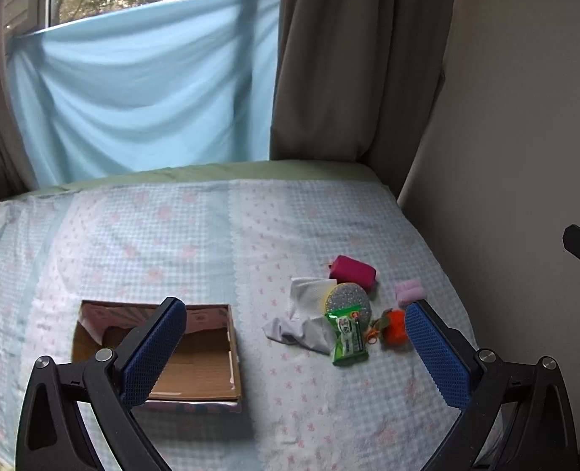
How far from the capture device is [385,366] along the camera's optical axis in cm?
45.8

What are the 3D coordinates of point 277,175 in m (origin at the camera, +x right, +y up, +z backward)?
(-0.041, 0.200, -0.849)

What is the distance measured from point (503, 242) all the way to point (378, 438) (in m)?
0.600

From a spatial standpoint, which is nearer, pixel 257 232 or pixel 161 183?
pixel 257 232

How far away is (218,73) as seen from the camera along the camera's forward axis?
0.818 m

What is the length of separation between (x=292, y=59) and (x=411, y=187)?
0.671 metres

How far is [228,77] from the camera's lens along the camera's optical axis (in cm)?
84.0

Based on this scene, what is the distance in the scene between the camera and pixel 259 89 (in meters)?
0.902

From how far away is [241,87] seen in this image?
88.7cm

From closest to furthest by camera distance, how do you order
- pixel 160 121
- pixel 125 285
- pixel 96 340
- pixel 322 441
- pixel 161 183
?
pixel 322 441
pixel 96 340
pixel 125 285
pixel 161 183
pixel 160 121

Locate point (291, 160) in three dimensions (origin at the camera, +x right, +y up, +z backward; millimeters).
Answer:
(4, 272, -923)

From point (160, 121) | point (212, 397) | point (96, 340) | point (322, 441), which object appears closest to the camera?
point (212, 397)

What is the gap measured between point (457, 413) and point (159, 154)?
4.413 feet

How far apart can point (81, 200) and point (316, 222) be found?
0.808 metres

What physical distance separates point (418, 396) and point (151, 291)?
624 mm

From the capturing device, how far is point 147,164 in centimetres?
102.0

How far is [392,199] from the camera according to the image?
814 millimetres

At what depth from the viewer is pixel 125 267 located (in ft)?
1.827

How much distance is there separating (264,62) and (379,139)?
53.1 cm

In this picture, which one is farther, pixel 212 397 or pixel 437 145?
pixel 437 145

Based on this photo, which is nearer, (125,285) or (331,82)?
(125,285)

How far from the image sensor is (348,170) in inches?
36.29

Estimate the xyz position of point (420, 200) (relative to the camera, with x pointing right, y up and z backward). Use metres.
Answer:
(0.512, 0.136, -0.919)
